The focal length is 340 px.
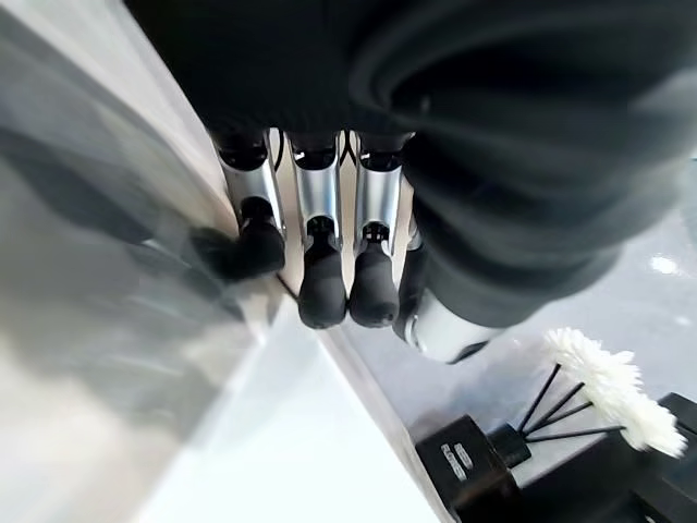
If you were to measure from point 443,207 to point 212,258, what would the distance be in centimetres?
8.1

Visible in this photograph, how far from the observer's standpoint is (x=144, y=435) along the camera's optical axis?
66 millimetres

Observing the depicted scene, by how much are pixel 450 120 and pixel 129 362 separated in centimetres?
7.5

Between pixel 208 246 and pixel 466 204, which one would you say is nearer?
pixel 466 204

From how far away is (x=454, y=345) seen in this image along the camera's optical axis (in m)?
0.115

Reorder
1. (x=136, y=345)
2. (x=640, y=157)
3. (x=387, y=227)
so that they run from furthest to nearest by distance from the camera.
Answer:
(x=387, y=227), (x=136, y=345), (x=640, y=157)

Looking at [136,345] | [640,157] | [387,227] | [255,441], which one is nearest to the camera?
[640,157]

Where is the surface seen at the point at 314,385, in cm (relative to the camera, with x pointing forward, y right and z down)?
(13.8, -1.7, 4.2)

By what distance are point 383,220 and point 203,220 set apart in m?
0.066

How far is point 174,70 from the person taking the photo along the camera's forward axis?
2.64 inches

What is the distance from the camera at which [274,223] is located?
130 millimetres

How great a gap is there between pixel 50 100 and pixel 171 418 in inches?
3.03

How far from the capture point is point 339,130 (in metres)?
0.079

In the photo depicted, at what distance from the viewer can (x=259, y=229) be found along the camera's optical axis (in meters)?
0.125

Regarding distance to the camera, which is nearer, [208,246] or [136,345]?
[136,345]

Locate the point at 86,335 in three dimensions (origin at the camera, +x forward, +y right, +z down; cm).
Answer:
(6.3, -4.9, 1.0)

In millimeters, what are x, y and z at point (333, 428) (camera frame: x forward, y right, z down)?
(136, -9, 59)

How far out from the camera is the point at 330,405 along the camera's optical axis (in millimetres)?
141

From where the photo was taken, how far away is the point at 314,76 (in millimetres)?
63

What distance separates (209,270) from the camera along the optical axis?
0.110 metres

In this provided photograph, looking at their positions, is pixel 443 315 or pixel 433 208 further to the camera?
pixel 443 315

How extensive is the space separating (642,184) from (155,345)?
0.316 feet

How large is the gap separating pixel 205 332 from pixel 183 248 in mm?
28
